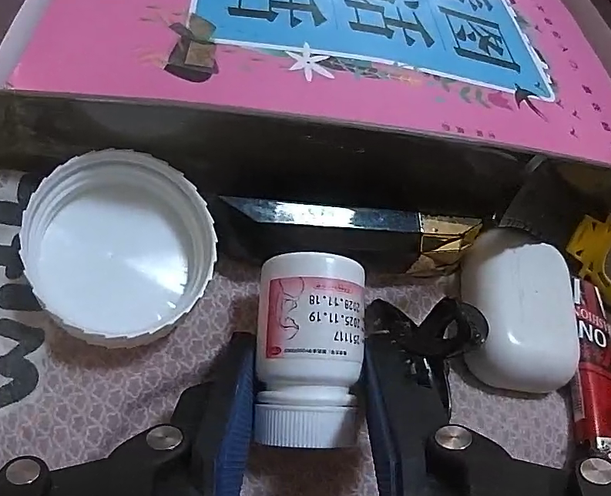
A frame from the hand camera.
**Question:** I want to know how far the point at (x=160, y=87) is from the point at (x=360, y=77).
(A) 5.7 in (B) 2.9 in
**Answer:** B

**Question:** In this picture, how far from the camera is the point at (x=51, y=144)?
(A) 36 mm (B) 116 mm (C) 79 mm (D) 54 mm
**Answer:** B

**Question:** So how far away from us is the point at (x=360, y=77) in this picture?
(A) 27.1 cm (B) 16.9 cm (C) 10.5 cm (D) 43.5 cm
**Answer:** B

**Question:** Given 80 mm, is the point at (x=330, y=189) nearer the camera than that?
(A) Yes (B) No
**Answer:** B

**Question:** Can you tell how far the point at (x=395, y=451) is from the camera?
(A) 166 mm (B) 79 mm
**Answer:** B

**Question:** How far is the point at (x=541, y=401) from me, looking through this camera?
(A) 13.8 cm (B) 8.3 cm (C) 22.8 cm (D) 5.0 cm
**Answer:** A

